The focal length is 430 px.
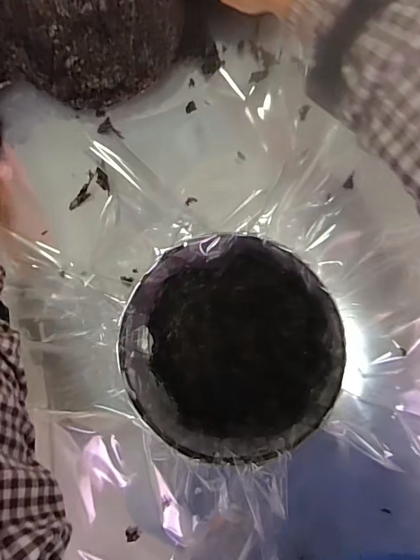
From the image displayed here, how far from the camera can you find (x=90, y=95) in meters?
0.471

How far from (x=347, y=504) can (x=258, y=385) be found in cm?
18.0

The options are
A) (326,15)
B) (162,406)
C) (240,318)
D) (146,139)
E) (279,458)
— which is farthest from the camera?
(146,139)

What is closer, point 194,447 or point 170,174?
point 194,447

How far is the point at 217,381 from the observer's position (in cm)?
43.6

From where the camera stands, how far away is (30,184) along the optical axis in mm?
530

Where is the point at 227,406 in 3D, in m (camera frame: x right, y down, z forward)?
(0.018, 0.124, 0.426)

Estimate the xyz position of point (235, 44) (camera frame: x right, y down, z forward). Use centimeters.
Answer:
(2.8, -25.7, 47.2)

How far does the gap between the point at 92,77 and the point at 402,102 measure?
345 mm

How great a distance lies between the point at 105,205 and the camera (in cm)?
46.6

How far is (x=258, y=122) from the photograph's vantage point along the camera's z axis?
49.2 cm

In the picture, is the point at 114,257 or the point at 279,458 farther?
the point at 114,257

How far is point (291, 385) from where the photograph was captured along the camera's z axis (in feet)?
1.352

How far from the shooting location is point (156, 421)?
37.7 centimetres

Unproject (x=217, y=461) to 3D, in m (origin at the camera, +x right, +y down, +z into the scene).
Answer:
(0.006, 0.146, 0.349)

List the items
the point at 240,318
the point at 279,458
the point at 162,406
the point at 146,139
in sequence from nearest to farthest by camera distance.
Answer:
the point at 279,458
the point at 162,406
the point at 240,318
the point at 146,139

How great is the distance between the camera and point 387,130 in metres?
0.249

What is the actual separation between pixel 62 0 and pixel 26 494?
17.47 inches

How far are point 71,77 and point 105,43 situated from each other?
0.165ft

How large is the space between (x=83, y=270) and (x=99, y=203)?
0.248 ft

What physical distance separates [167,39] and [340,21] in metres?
0.242

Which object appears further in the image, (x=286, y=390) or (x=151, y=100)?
(x=151, y=100)

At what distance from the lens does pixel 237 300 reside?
44.6 centimetres
